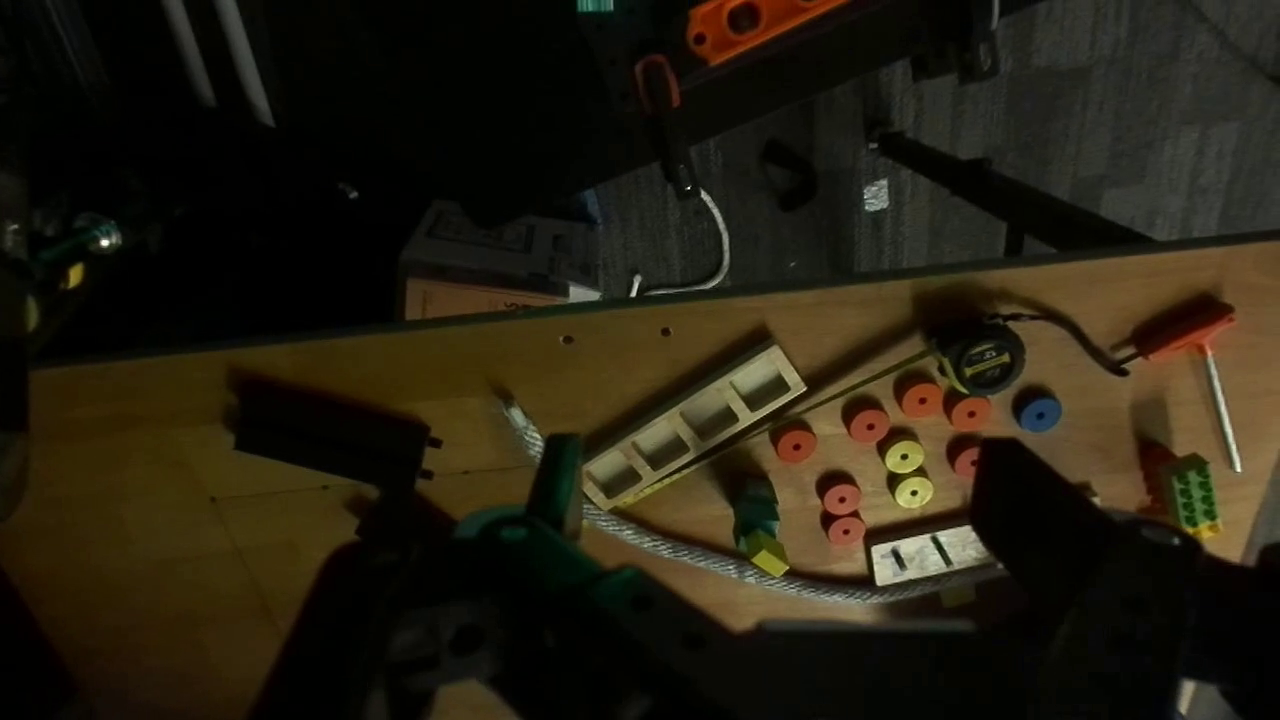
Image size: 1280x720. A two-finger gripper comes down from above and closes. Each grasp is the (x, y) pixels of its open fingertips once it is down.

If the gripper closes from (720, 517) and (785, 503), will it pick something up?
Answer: No

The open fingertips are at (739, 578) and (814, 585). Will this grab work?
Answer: No

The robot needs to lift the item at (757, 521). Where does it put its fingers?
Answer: [[727, 542], [791, 529]]

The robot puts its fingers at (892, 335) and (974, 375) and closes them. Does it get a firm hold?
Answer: No

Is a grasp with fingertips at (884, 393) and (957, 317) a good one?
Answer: No

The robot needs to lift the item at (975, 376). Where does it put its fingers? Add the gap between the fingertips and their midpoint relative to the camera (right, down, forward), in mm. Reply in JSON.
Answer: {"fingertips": [[935, 382], [1019, 318]], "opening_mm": 82, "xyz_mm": [276, -11, 609]}

